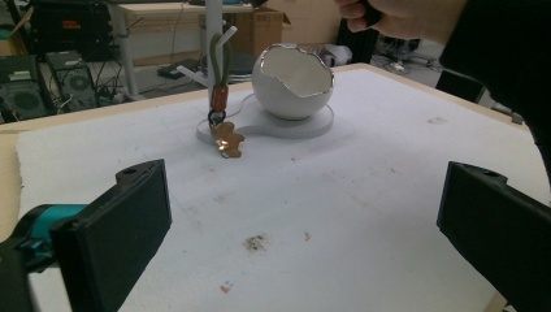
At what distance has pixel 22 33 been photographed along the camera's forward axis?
210.0 centimetres

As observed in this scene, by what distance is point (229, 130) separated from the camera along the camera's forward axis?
0.412 meters

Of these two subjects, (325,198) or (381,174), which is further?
(381,174)

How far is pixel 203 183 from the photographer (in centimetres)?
34.8

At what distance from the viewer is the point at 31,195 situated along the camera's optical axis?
1.002 ft

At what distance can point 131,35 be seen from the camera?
172.4 centimetres

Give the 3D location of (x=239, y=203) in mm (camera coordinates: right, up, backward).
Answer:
(-42, -55, -328)

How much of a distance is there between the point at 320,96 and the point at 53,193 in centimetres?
36.5

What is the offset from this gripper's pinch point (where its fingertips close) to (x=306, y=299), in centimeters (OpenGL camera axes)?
(1.6, -11.5, -12.7)

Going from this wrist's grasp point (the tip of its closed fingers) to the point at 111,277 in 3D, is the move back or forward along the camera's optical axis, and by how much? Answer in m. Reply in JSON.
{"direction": "back", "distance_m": 0.055}

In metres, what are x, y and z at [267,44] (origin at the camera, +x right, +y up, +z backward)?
(-0.073, 0.931, -2.357)

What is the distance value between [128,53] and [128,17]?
204mm

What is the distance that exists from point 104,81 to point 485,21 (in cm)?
224.1

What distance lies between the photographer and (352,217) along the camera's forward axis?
325 millimetres

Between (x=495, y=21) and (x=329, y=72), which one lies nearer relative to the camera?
(x=495, y=21)

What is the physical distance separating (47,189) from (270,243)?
0.852 ft

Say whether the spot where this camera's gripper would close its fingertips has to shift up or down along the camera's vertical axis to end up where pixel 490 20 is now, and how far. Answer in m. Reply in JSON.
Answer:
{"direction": "up", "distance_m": 0.121}

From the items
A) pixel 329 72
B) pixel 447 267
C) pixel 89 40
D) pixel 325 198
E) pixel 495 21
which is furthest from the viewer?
pixel 89 40

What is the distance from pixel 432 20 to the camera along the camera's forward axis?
26.2 centimetres

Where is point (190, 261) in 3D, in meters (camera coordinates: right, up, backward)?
(-0.079, -0.097, -0.259)

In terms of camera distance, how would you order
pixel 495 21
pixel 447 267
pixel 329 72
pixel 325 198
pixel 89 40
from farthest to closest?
pixel 89 40 > pixel 329 72 > pixel 325 198 > pixel 447 267 > pixel 495 21

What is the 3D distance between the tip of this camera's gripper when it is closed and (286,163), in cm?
28.7

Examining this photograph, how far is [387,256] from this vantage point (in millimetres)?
285

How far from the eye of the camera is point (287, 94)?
0.421 meters

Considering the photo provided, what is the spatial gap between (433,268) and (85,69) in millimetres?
1738

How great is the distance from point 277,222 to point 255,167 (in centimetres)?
10.2

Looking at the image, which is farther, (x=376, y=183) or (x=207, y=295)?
(x=376, y=183)
